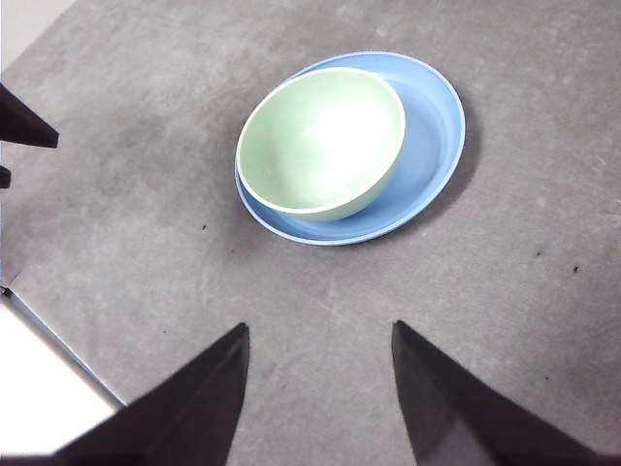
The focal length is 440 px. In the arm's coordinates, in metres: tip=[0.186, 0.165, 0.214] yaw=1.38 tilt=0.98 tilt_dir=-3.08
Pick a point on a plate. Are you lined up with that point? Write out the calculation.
Plate: at (437, 126)
Going straight down, the gripper lands at: (421, 432)
Offset right in the picture ~ 0.043 m
Offset up in the picture ~ 0.234 m
Picture right, in the arm's axes = (cos(yaw), sin(yaw)) = (cos(1.38), sin(1.38)) = (0.190, 0.982)
Picture up, in the arm's axes = (-sin(yaw), cos(yaw)) = (-0.982, 0.190)
Move = offset right * picture right + offset up * picture up = 0.043 * (0.190, 0.982) + 0.234 * (-0.982, 0.190) = (-0.222, 0.087) m
New position = tip + move = (0.186, 0.165) + (-0.222, 0.087) = (-0.036, 0.252) m
Length of the move = sqrt((-0.222)**2 + 0.087**2) = 0.238 m
Lined up (within 0.02 m)? 0.238 >= 0.02, so no
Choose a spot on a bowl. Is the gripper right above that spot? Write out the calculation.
Bowl: at (320, 140)
Going straight down, the gripper lands at: (421, 432)
Offset right in the picture ~ -0.057 m
Offset up in the picture ~ 0.239 m
Picture right, in the arm's axes = (cos(yaw), sin(yaw)) = (cos(1.38), sin(1.38)) = (0.190, 0.982)
Picture up, in the arm's axes = (-sin(yaw), cos(yaw)) = (-0.982, 0.190)
Move = offset right * picture right + offset up * picture up = -0.057 * (0.190, 0.982) + 0.239 * (-0.982, 0.190) = (-0.246, -0.011) m
New position = tip + move = (0.186, 0.165) + (-0.246, -0.011) = (-0.060, 0.154) m
Length of the move = sqrt((-0.246)**2 + (-0.011)**2) = 0.246 m
Lined up (within 0.02 m)? 0.246 >= 0.02, so no
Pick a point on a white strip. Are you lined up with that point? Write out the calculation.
White strip: at (40, 388)
Going straight down, the gripper lands at: (421, 432)
Offset right in the picture ~ -0.315 m
Offset up in the picture ~ 0.043 m
Picture right, in the arm's axes = (cos(yaw), sin(yaw)) = (cos(1.38), sin(1.38)) = (0.190, 0.982)
Picture up, in the arm's axes = (-sin(yaw), cos(yaw)) = (-0.982, 0.190)
Move = offset right * picture right + offset up * picture up = -0.315 * (0.190, 0.982) + 0.043 * (-0.982, 0.190) = (-0.102, -0.301) m
New position = tip + move = (0.186, 0.165) + (-0.102, -0.301) = (0.084, -0.136) m
Length of the move = sqrt((-0.102)**2 + (-0.301)**2) = 0.318 m
Lined up (within 0.02 m)? 0.318 >= 0.02, so no
